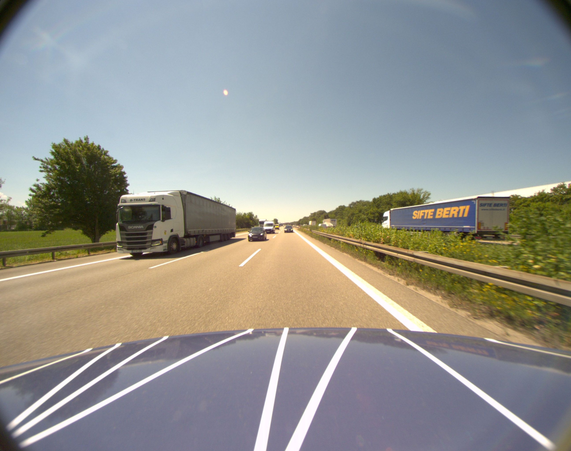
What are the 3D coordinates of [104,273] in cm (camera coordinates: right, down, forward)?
(-701, 177, 770)

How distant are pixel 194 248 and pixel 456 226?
23.0 metres

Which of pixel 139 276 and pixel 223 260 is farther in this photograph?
pixel 223 260

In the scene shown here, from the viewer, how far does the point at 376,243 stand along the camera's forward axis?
7533mm

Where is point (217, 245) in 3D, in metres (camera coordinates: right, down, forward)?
(-6.27, 1.59, 18.15)

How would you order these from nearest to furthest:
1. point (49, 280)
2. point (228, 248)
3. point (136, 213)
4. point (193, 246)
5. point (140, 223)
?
point (49, 280)
point (140, 223)
point (136, 213)
point (193, 246)
point (228, 248)

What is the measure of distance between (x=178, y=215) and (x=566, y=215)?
1334 inches

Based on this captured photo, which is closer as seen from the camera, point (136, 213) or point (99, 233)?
point (136, 213)

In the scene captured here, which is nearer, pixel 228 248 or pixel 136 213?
pixel 136 213

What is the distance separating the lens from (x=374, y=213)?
69.5m

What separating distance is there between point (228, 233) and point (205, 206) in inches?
258

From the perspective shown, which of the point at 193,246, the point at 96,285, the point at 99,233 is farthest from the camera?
the point at 99,233

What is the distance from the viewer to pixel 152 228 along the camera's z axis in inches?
424

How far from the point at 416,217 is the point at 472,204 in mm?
7399

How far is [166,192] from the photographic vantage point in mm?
13357

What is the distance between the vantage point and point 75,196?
55.3ft

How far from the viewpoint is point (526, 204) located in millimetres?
14296

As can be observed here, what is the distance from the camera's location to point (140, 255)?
1204cm

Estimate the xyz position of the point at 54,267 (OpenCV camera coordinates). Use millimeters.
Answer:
(-11337, 1912, 9787)

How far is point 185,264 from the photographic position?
909 centimetres

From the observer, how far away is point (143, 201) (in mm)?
10957

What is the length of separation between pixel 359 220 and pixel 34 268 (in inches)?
2911

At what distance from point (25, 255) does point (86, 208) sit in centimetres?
943
